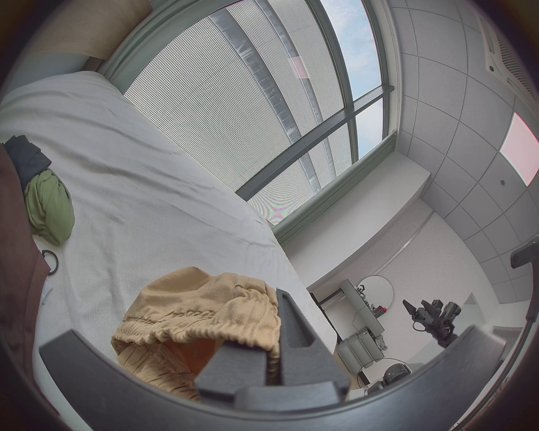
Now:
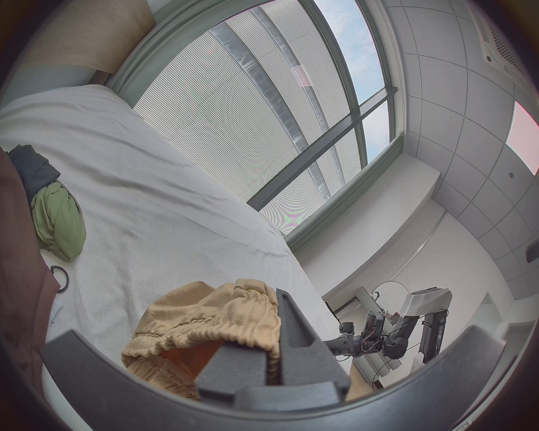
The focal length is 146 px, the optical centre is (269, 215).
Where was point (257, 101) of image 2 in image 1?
[250, 90]
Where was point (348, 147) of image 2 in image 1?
[341, 141]
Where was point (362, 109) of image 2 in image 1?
[356, 105]
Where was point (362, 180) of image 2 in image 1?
[352, 175]
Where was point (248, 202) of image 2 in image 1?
[236, 192]
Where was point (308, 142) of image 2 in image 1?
[301, 134]
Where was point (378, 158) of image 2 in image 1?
[370, 154]
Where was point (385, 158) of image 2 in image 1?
[376, 155]
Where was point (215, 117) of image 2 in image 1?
[206, 105]
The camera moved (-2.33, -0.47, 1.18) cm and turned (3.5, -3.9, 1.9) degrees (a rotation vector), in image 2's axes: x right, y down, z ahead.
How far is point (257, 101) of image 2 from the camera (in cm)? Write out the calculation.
Match in image 1: (250, 90)
Lens distortion: too large to triangulate
Depth ≈ 98.2 cm
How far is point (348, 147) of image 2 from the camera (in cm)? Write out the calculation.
Match in image 1: (341, 141)
Lens distortion: too large to triangulate
Depth ≈ 163.2 cm
